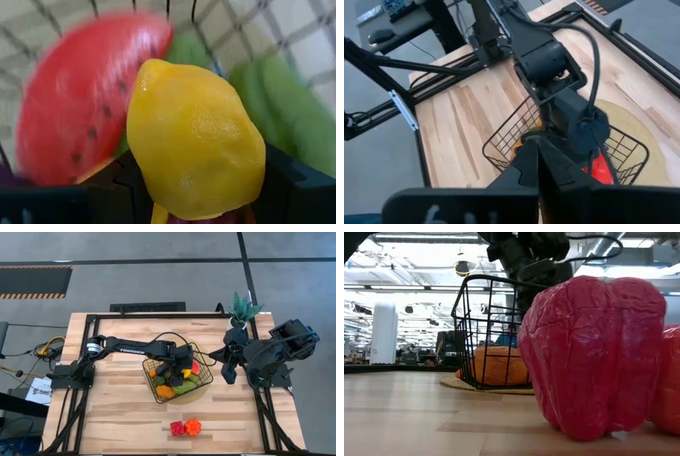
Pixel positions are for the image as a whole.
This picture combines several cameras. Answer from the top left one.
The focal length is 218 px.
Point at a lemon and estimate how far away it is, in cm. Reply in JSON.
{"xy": [193, 140], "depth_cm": 7.0}
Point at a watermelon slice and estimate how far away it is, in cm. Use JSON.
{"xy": [83, 92], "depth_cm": 12.8}
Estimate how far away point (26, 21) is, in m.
0.177
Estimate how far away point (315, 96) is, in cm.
11.3
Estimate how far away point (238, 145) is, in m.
0.072
